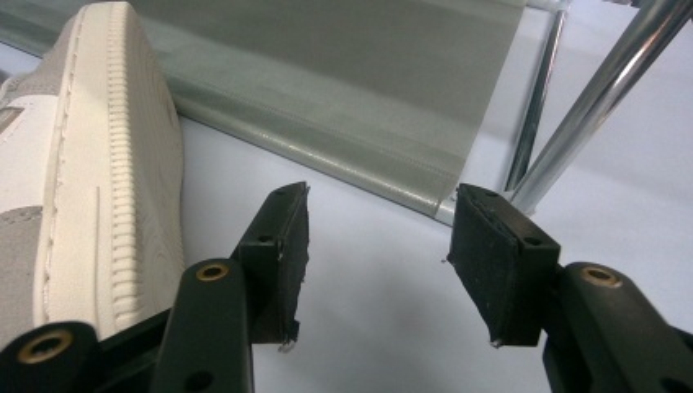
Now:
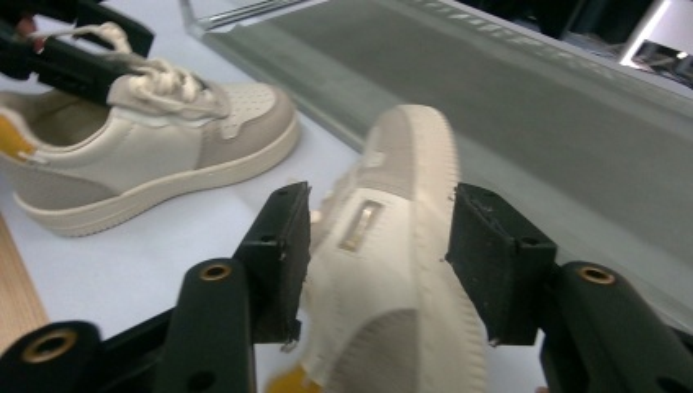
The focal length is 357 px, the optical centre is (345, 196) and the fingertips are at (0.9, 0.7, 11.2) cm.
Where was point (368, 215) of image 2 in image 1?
[3, 122]
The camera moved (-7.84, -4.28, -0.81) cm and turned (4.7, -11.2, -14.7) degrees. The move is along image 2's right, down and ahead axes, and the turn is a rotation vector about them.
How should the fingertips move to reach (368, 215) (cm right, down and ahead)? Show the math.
In image 1: (3, 122)
Lens distortion: small
With the camera's turn undone = (3, 122) rotated by (-4.7, 11.2, 14.7) degrees = (142, 97)
Disparity in x = 142 - 368 = -226 px
Pixels from centre = 142 - 345 = -203 px
Depth = (focal length × move right - pixels from centre × move ahead) / disparity = (357 × (-7.84) - (-203) × (-0.81)) / (-226) = (-2798.88 - 164.43) / (-226) = -2963.31 / (-226) = 13.1 cm
Right of the camera = (x - centre x) × depth / focal length = (368 - 345) × 13.1 / 357 = 0.8 cm
Down from the camera = (y - centre y) × depth / focal length = (215 - 196) × 13.1 / 357 = 0.7 cm
Offset = (right, down, depth) - fingertips = (0.8, 0.7, 13.1) - (0.9, 0.7, 11.2) = (-0.1, 0.0, 1.9) cm
Between the fingers? no
